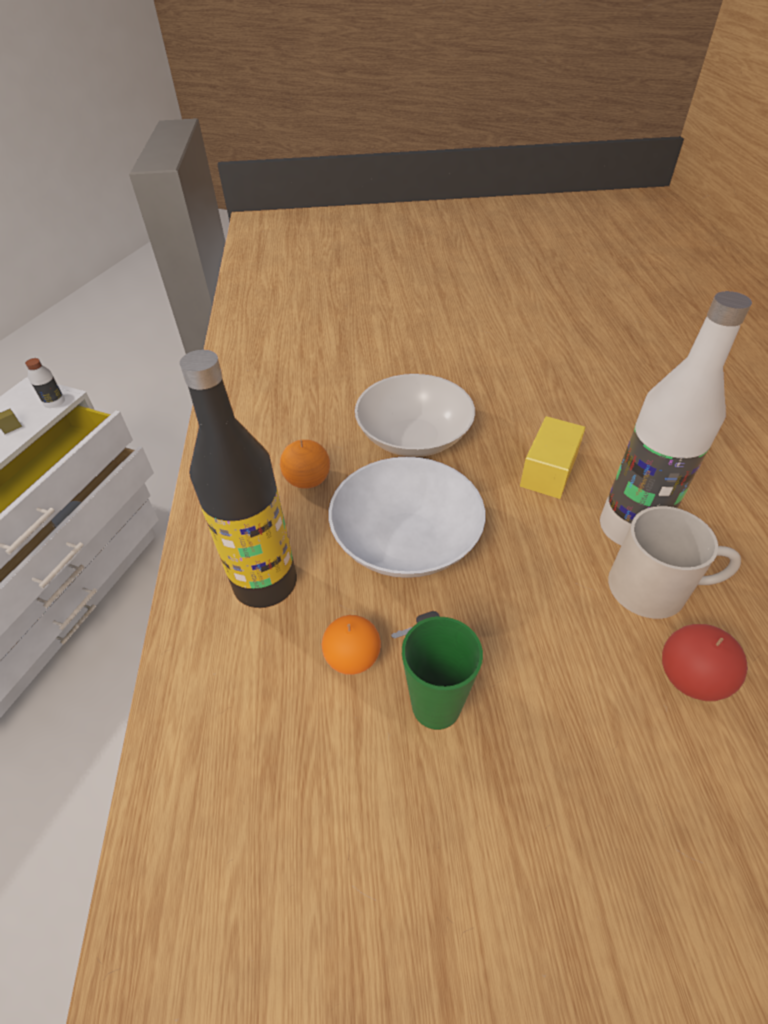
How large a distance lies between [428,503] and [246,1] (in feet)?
10.052

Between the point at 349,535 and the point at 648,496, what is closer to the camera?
the point at 648,496

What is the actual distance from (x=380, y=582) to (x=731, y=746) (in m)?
0.382

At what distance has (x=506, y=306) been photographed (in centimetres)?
109.3

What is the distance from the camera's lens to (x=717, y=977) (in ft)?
1.434

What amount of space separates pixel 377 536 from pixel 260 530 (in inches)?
7.46

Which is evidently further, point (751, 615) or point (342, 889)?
point (751, 615)

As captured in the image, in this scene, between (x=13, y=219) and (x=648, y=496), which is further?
(x=13, y=219)

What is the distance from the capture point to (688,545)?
643mm

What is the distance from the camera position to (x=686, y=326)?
1.034 meters

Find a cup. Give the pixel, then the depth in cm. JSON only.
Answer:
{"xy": [440, 665], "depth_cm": 57.0}

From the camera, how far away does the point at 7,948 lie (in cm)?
110.7

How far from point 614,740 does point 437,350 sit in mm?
676

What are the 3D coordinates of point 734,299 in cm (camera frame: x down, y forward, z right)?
(-18.4, 50.8, 30.4)

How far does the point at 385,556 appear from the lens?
2.304ft

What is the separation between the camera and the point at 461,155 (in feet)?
4.497

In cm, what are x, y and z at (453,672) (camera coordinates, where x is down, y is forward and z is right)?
(15.6, 56.8, 6.7)

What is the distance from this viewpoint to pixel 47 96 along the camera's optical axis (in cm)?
244.8
